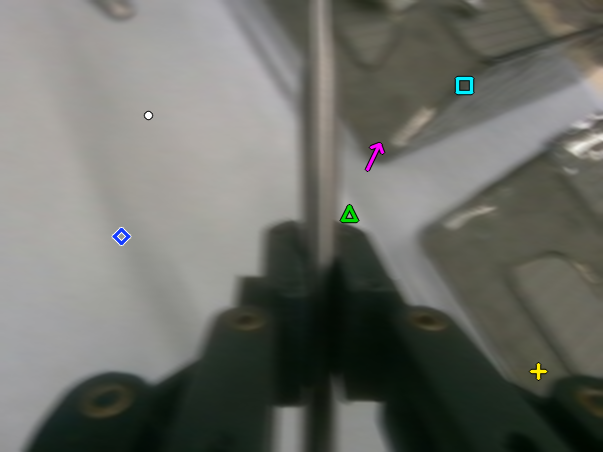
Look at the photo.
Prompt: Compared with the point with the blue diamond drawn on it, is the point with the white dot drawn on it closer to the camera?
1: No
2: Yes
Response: 1: No

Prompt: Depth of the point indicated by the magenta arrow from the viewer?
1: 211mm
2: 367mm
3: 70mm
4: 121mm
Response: 1: 211mm

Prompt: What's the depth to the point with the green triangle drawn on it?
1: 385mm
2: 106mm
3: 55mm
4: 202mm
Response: 4: 202mm

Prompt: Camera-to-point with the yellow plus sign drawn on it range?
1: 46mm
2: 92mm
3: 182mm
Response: 3: 182mm

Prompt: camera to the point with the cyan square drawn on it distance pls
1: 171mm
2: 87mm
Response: 1: 171mm

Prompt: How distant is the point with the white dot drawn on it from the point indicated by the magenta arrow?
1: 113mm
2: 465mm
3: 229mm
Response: 1: 113mm

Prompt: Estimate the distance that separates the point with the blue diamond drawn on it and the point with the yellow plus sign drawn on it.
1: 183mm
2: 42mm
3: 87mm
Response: 1: 183mm

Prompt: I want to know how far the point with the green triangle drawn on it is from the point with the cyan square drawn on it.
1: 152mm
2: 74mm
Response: 2: 74mm

